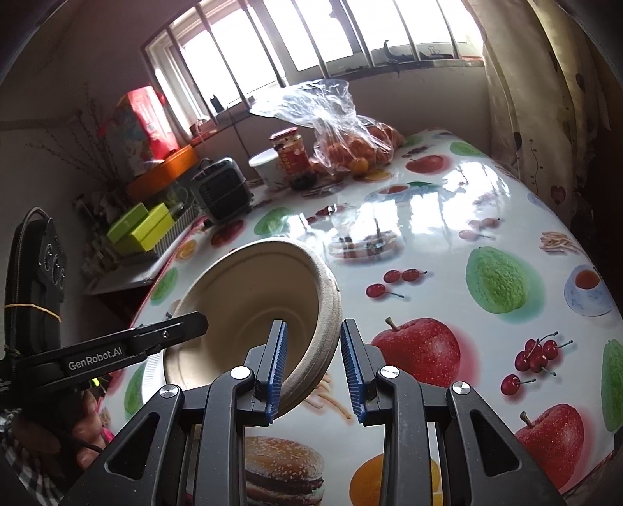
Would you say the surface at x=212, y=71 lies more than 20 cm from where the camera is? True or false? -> true
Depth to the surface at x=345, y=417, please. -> Maybe 16.4 cm.
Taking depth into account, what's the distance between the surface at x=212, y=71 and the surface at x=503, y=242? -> The distance is about 92.7 cm.
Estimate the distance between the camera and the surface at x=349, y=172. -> Looks like 46.8 cm.
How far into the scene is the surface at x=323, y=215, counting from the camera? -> It's about 39.9 cm away.
